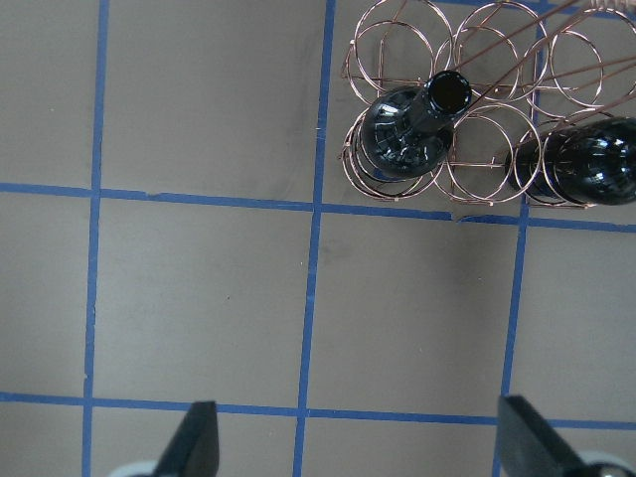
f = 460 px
From the viewpoint of this photo, the point at column 554, row 393 is fifty-five centimetres away.
The estimated depth of the point at column 303, row 418 from the camera is fifty-four centimetres.
The distance between the lens and the point at column 371, row 385 is fifty-four centimetres.
In this image, the depth of the point at column 183, row 171 is roughly fifty-one centimetres.
The real-world distance between the point at column 554, row 393 and the point at column 183, row 171 is approximately fifty centimetres.
